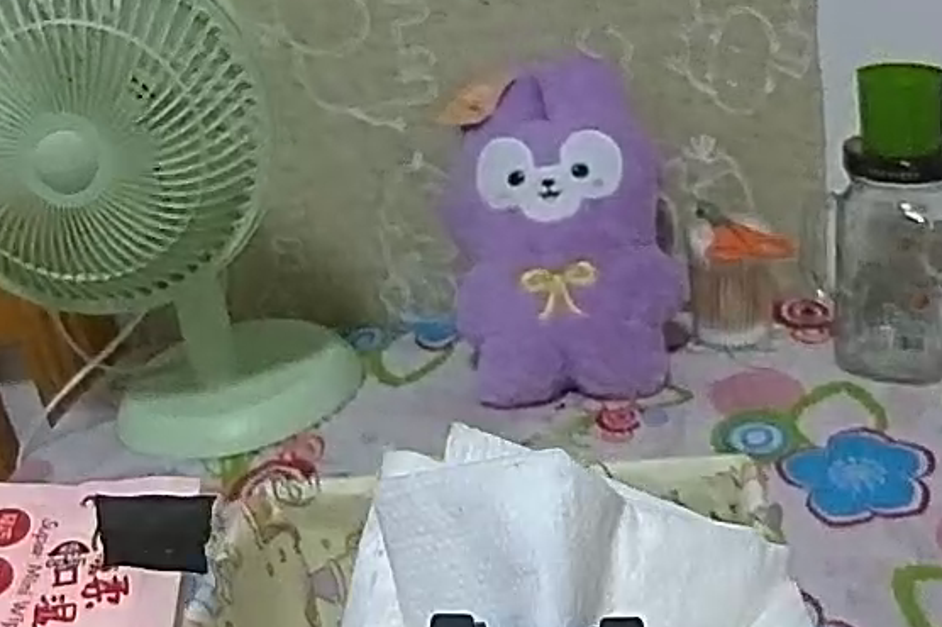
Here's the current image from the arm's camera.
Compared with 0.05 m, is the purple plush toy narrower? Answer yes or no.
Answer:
No.
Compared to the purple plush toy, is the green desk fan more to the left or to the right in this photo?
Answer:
left
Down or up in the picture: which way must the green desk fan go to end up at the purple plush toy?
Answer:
down
